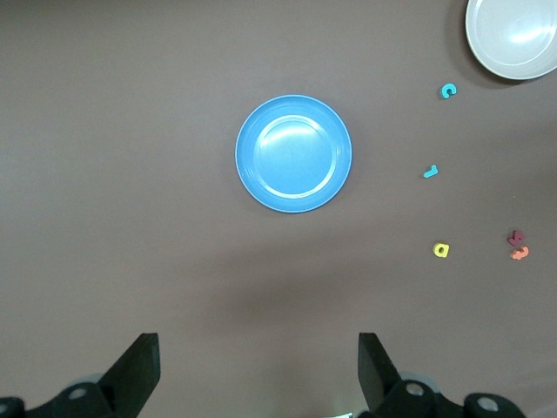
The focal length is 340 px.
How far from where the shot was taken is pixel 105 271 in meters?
0.62

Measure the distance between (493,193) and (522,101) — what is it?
0.546ft

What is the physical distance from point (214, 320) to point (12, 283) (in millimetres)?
380

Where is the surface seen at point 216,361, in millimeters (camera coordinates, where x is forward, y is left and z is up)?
(650, 126, -289)

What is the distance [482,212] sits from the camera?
2.014 feet

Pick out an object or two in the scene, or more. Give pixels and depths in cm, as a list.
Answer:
- blue plate (294, 152): 58.7 cm

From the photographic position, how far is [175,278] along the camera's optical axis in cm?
62.5

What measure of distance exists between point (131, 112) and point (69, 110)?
10.8 cm

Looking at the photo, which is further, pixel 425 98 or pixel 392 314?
pixel 392 314

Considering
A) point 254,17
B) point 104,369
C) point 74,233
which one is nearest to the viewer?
point 254,17

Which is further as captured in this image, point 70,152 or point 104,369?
point 104,369

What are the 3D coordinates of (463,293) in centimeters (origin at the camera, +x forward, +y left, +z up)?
(63.6, -34.6, -15.4)

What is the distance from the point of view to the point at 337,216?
612 mm

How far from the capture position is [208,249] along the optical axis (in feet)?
2.02

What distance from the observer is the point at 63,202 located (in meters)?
0.60

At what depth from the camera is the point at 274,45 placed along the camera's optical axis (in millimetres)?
566

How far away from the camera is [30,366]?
2.122ft

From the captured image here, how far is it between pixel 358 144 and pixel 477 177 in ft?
0.74
